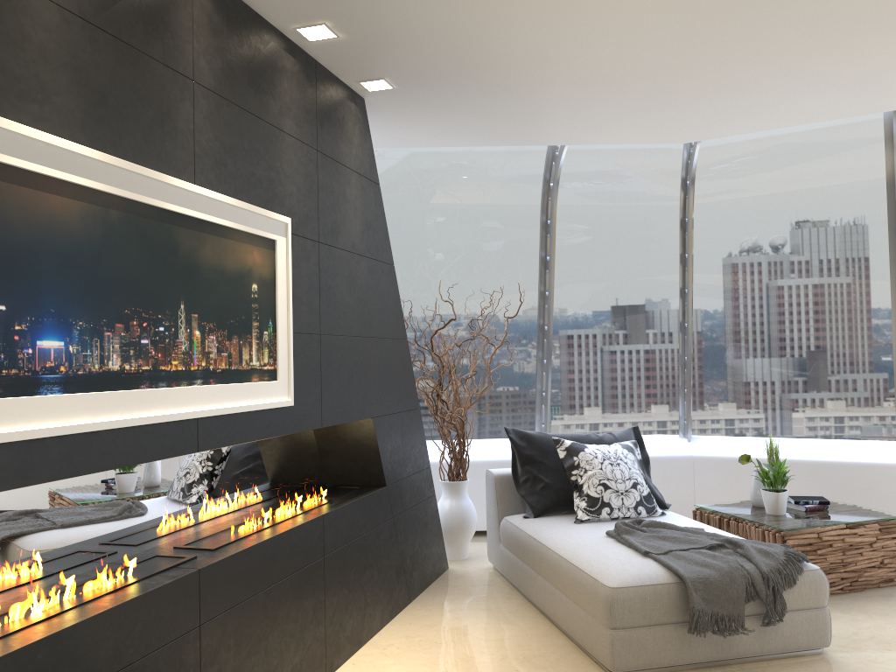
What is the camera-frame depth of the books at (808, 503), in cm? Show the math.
Opposite edges: (787, 502), (830, 503)
Real span parallel to the image plane ≈ 28.3 cm
Span in the image = √((830 − 787)² + (503 − 502)²) = 43 px
Focal length ≈ 780 px
Depth = focal length × real span ÷ span in the image = 780 × 28.3 ÷ 43 = 513.3 cm
